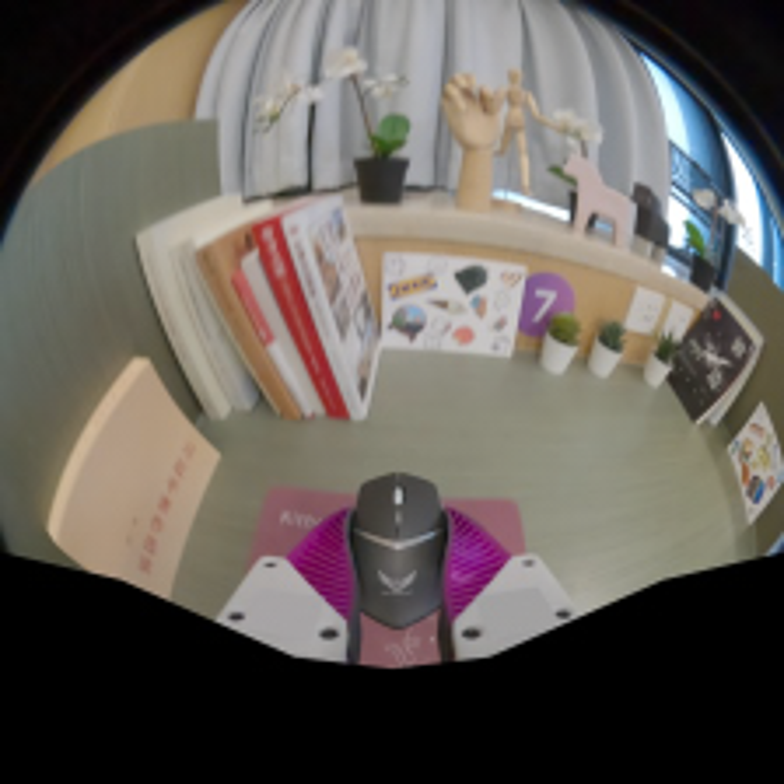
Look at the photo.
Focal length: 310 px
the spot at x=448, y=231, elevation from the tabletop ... 18.9 cm
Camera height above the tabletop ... 28.4 cm
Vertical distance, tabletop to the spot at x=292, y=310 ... 15.2 cm
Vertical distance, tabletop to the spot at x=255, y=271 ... 19.4 cm
